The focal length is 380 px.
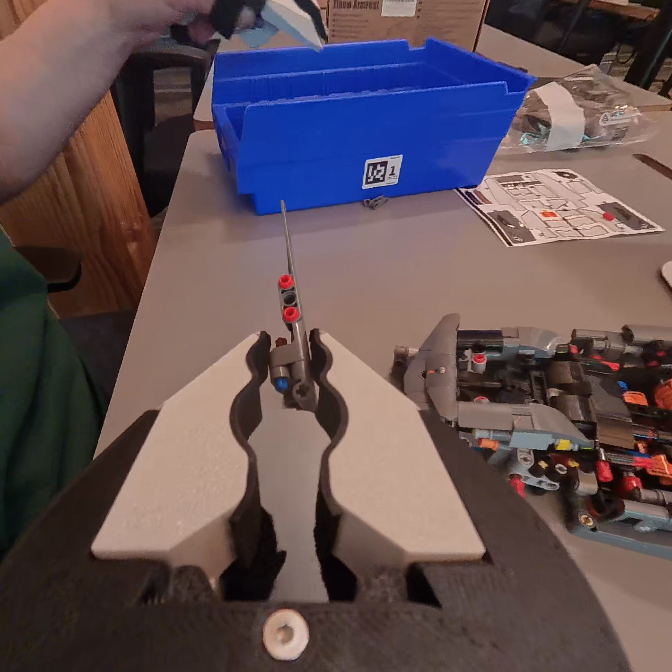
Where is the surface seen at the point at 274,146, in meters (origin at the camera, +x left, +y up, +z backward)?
(0.060, 0.171, -0.362)

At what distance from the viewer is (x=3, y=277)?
0.21m

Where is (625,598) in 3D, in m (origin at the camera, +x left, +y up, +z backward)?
(-0.129, -0.120, -0.180)

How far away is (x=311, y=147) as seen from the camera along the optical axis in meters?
0.38

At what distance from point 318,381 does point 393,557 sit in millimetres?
72

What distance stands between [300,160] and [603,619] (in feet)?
1.29

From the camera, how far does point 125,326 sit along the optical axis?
0.38 metres

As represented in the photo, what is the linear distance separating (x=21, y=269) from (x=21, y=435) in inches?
4.33

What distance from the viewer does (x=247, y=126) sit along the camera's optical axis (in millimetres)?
340

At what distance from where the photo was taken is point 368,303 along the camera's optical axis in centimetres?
32.0

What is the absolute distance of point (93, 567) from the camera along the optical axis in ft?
0.17

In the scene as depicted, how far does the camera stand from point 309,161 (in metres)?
0.39

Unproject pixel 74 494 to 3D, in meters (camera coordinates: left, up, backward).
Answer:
(0.050, -0.030, -0.064)

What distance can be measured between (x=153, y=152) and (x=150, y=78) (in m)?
0.16

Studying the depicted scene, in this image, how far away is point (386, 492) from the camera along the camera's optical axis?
0.238 feet

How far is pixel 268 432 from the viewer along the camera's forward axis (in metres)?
0.23

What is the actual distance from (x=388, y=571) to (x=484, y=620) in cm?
1.4
